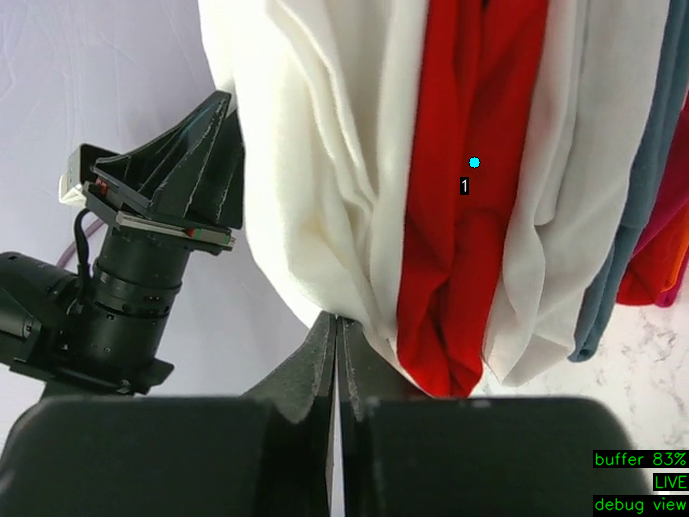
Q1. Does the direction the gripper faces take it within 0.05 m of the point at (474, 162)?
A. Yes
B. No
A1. B

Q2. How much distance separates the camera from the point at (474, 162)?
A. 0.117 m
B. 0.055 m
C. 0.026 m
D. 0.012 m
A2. A

